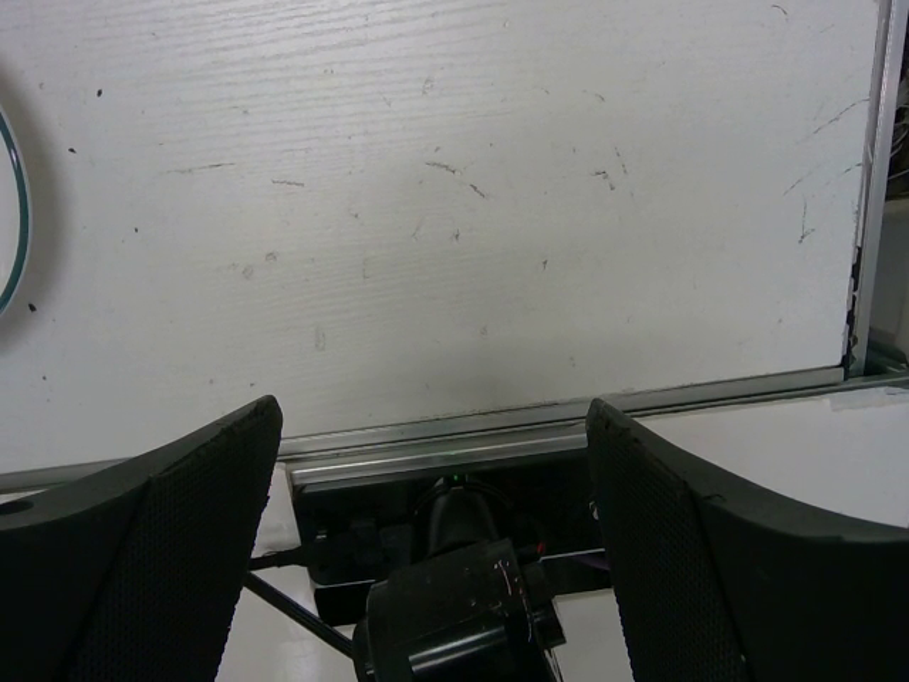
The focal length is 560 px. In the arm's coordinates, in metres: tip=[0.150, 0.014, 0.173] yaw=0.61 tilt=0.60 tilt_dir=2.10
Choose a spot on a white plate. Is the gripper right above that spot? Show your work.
White plate: pixel (14, 188)
Going straight down, the gripper lands at: (427, 292)
Offset right in the image ≈ -0.207 m
Offset up in the image ≈ 0.054 m
Image right, in the arm's axes = (cos(yaw), sin(yaw)) = (cos(0.61), sin(0.61)) = (0.820, 0.573)
Image up, in the arm's axes = (-sin(yaw), cos(yaw)) = (-0.573, 0.820)
Move = offset right × image right + offset up × image up = -0.207 × (0.820, 0.573) + 0.054 × (-0.573, 0.820) = (-0.201, -0.074) m
Target = tip + move = (0.150, 0.014) + (-0.201, -0.074) = (-0.051, -0.060) m
Distance to move = √((-0.201)² + (-0.074)²) = 0.214 m
Lined up (within 0.02 m)? 0.214 ≥ 0.02, so no
